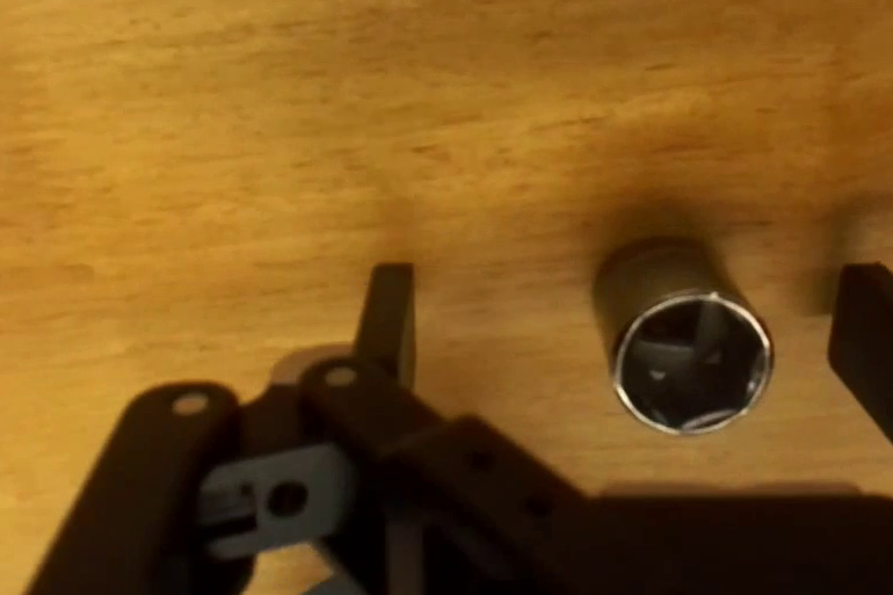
From the image, the width of the small shiny socket-like cylinder is estimated at 2.5 centimeters.
Along its longest axis, the small shiny socket-like cylinder measures 3.8 centimeters.
The estimated depth of the small shiny socket-like cylinder from the camera is 14.3 centimeters.
